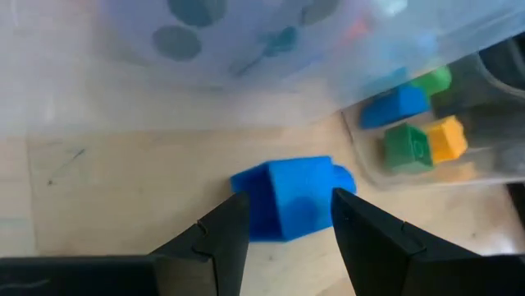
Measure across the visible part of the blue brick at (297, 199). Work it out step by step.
Physical size ≈ 2.9 cm
Edge pixels: (284, 160), (309, 233)
Size in pixels = √((309 - 284)² + (233 - 160)²) = 77 px
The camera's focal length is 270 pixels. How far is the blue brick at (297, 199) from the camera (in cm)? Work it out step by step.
Distance = focal length × physical size / size in pixels = 270 × 2.9 / 77 = 10.2 cm
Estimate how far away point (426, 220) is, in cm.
22.5
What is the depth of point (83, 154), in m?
0.092
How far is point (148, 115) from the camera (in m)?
0.107
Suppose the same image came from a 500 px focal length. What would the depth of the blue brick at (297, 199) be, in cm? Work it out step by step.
Distance = focal length × physical size / size in pixels = 500 × 2.9 / 77 = 18.8 cm
